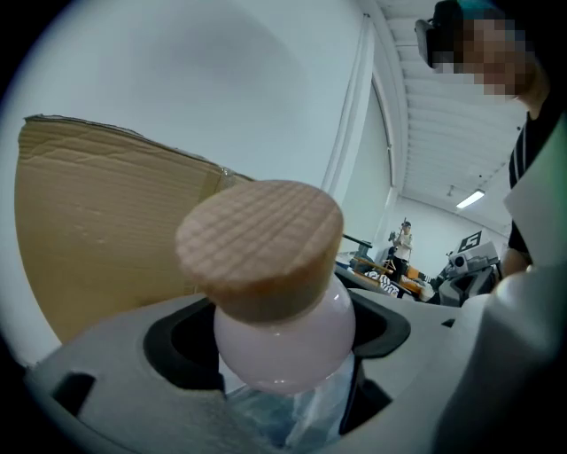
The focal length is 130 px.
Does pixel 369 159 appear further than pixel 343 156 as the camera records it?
Yes

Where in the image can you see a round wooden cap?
[261, 248]

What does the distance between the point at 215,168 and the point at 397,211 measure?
4.378m

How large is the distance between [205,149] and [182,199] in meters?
0.078

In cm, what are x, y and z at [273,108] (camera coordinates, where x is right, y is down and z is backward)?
(-1.8, -21.4, -20.0)

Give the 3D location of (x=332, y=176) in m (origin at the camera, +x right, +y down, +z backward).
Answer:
(0.149, -0.146, -0.378)

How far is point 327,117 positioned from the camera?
30.7cm

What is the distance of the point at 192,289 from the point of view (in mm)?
168

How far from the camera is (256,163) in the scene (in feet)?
0.712

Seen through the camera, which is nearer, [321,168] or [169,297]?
[169,297]

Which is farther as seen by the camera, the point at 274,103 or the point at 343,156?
the point at 343,156

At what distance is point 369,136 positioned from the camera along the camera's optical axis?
3.455 ft

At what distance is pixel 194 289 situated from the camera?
0.556 ft

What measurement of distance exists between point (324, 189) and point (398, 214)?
4.041 metres

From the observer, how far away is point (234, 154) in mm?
186

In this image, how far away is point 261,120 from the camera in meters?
0.195

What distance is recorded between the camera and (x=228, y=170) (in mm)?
168

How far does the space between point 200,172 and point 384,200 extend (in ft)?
11.622
